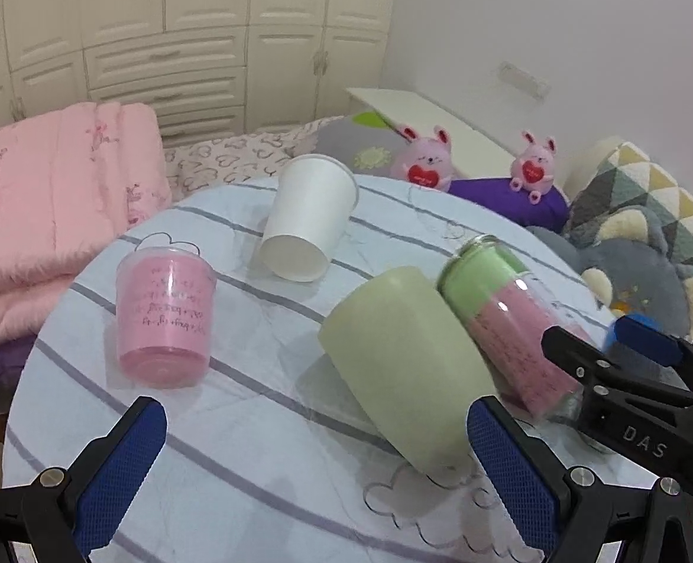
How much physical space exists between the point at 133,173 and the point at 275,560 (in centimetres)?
91.8

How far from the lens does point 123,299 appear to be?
183mm

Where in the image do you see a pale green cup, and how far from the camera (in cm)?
[405, 367], 17.1 cm

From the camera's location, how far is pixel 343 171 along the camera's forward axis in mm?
291

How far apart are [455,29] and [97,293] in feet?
5.556

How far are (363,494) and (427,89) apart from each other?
1.803 m

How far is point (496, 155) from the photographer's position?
1.236 metres

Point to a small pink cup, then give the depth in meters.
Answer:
(162, 313), 0.181 meters

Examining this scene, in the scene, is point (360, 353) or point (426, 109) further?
point (426, 109)

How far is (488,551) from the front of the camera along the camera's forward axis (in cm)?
15.8

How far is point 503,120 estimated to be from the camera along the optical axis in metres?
1.248

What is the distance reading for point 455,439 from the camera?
0.536 feet

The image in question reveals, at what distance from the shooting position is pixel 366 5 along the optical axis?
1.513 meters

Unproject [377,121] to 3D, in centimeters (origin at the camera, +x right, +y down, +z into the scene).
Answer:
(12.1, -57.9, 123.7)

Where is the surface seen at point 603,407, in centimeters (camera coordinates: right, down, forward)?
(10.4, 4.8, 11.2)

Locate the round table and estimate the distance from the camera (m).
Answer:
[262, 497], 0.167 m

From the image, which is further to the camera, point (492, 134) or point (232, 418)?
point (492, 134)

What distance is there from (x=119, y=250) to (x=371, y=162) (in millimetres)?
912

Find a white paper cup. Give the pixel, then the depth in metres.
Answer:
(307, 217), 0.258 metres

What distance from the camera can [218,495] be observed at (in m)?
0.163

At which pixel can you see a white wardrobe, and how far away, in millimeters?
[144,12], 1099 millimeters

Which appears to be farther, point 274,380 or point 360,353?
point 274,380
